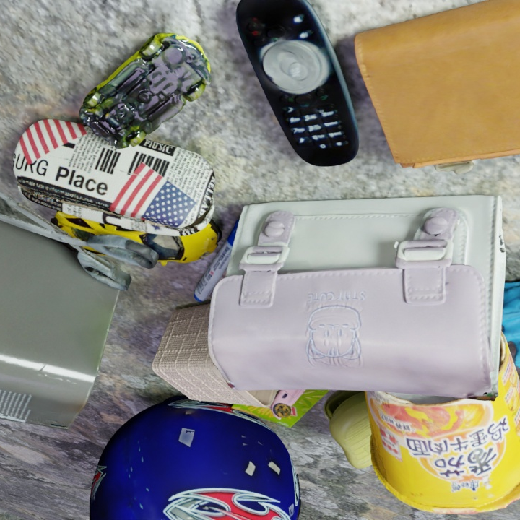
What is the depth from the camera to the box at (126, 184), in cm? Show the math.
Edges: (13, 156), (212, 203)
Physical span across the view ~ 15.9 cm
Apparent span = sqrt((212 - 13)**2 + (203 - 156)**2) = 204 px
Focal length ~ 660 px
Depth = focal length * physical span / apparent span = 660 * 15.9 / 204 = 51.4 cm
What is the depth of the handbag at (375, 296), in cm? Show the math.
Edges: (210, 298), (501, 296)
Physical span across the view ~ 21.5 cm
Apparent span = sqrt((501 - 210)**2 + (298 - 296)**2) = 291 px
Depth = focal length * physical span / apparent span = 660 * 21.5 / 291 = 48.8 cm
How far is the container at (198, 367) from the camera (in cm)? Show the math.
Edges: (180, 307), (258, 406)
Physical span across the view ~ 13.4 cm
Apparent span = sqrt((258 - 180)**2 + (406 - 307)**2) = 126 px
Depth = focal length * physical span / apparent span = 660 * 13.4 / 126 = 70.2 cm
